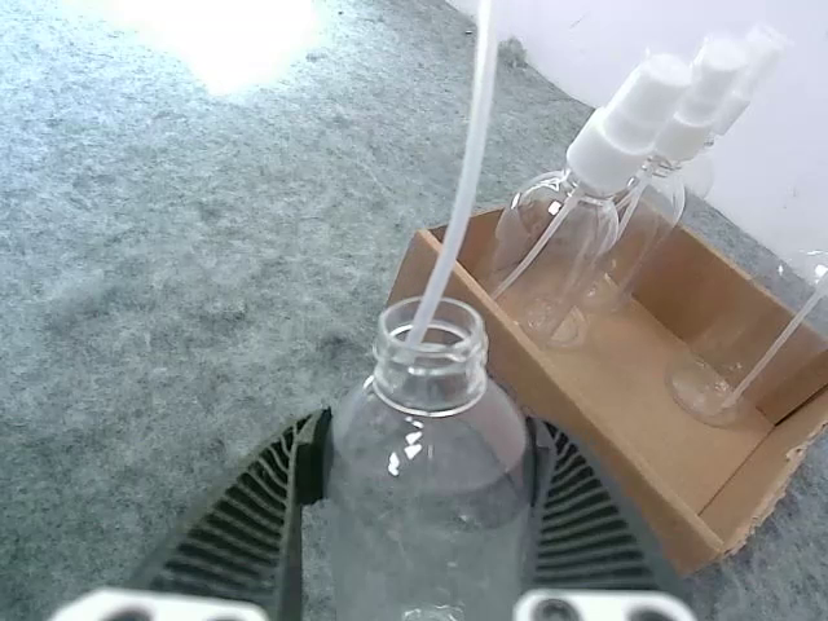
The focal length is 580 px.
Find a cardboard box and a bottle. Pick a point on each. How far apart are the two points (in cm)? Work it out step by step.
Cardboard box: pixel (705, 484), depth ~ 26.7 cm
Bottle: pixel (430, 453), depth ~ 11.1 cm
Offset in the image plane ~ 13.7 cm
Depth offset = 26.7 - 11.1 = 15.6 cm
Distance = sqrt(offset in the image plane**2 + depth offset**2) = sqrt(13.7**2 + 15.6**2) = 20.8 cm
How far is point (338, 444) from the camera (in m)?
0.119
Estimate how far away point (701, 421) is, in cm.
29.3
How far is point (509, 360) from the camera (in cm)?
21.8
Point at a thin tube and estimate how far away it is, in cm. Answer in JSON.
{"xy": [766, 359], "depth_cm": 27.9}
